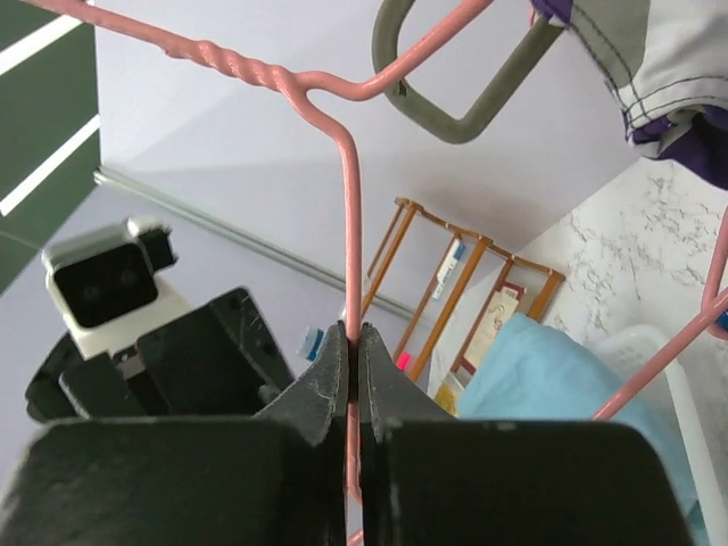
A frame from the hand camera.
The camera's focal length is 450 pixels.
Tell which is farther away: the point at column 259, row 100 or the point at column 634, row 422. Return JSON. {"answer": "point at column 259, row 100"}
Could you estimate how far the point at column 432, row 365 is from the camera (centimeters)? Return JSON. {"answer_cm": 109.6}
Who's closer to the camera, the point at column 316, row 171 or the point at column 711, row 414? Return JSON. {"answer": "point at column 711, row 414"}
